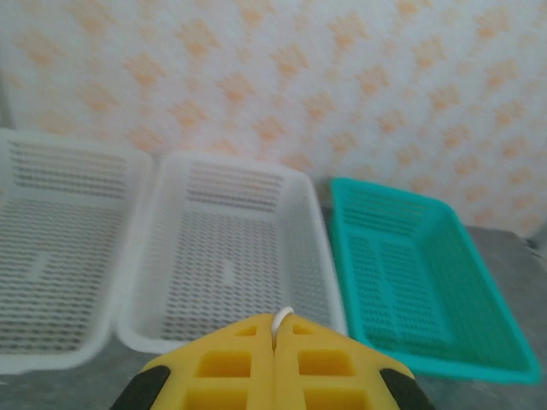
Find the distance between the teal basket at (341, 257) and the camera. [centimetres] 50.2
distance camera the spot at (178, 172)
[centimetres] 57.8
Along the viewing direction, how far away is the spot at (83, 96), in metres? 0.529
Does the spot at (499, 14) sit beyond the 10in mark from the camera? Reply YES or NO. YES.
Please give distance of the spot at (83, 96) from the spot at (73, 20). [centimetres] 11.0
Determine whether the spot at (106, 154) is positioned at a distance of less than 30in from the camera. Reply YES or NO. YES.
